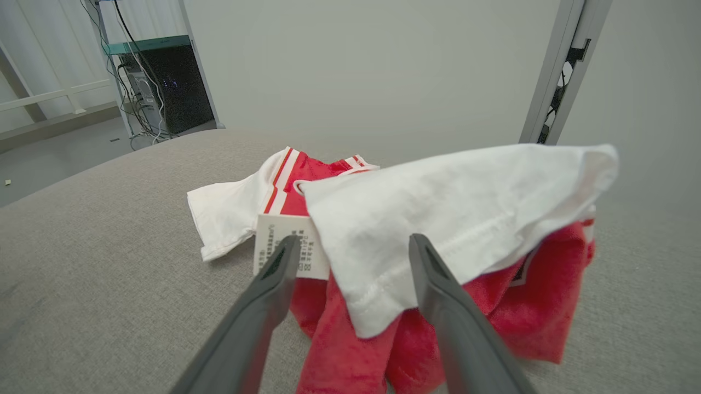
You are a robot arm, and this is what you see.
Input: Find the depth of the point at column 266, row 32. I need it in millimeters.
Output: approximately 696 millimeters
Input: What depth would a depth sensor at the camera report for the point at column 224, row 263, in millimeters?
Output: approximately 212 millimeters
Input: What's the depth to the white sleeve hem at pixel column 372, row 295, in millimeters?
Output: approximately 106 millimeters
